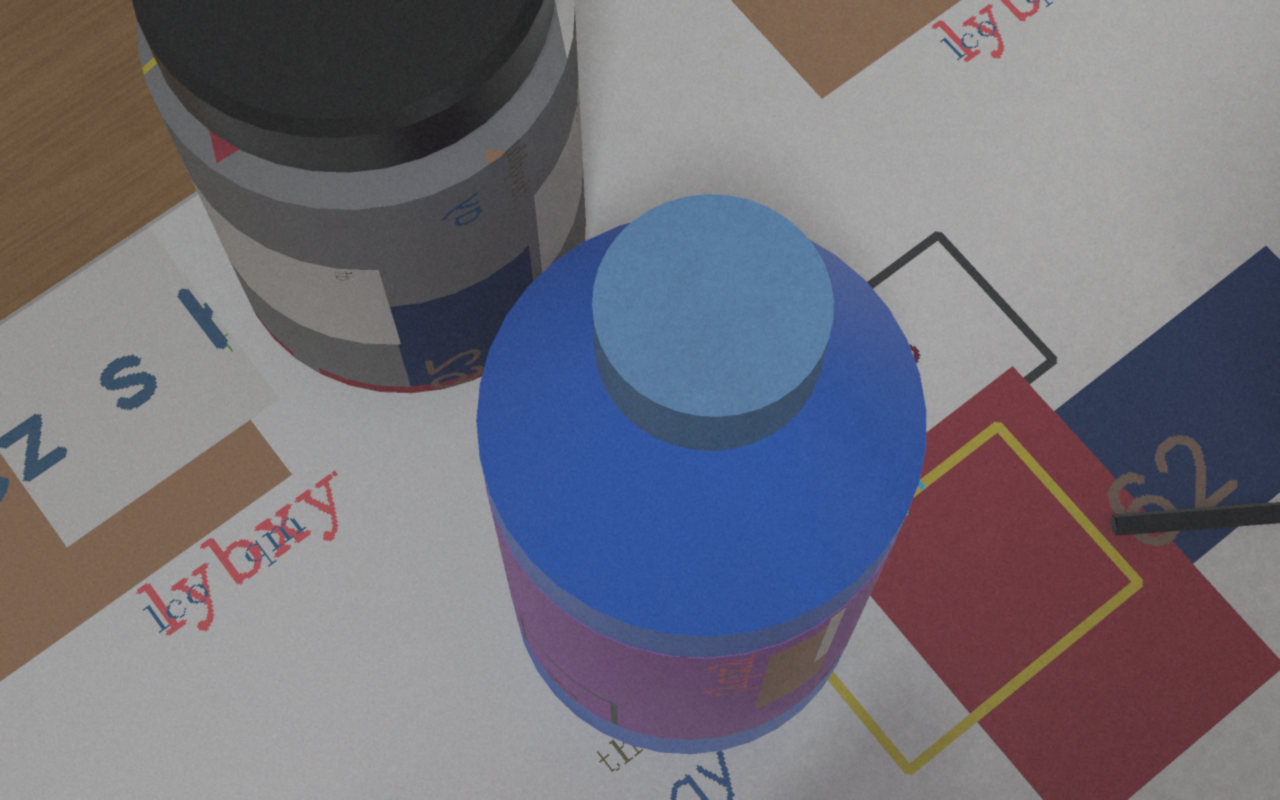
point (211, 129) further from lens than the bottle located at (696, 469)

yes

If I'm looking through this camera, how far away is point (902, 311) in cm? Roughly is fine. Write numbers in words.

thirty-nine centimetres

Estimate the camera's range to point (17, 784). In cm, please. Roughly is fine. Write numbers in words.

thirty-five centimetres

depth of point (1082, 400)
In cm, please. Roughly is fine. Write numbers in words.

thirty-eight centimetres

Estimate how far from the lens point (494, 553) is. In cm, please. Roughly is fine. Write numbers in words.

thirty-seven centimetres

